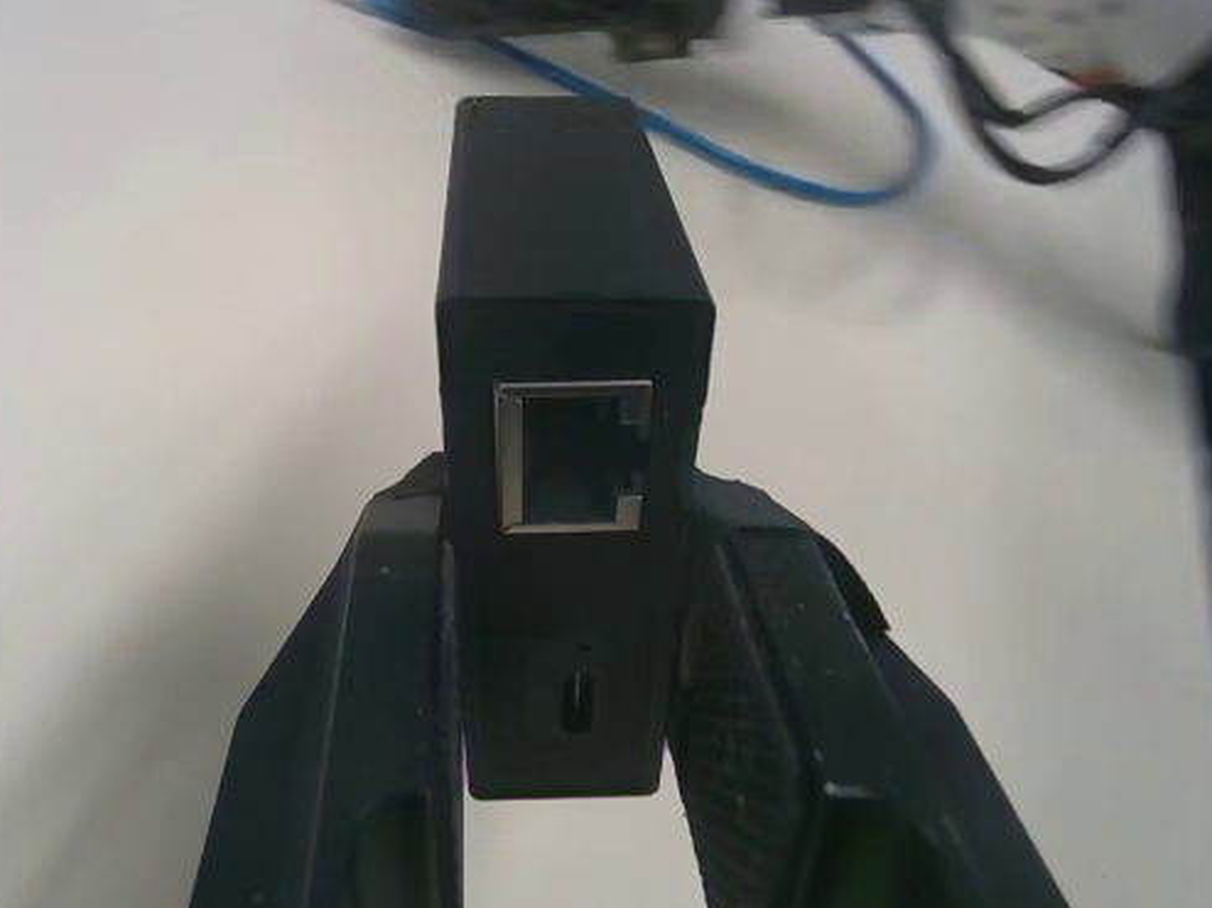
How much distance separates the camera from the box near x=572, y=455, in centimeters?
7cm

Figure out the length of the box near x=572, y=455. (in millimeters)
73mm

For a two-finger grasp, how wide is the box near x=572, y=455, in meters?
0.02m

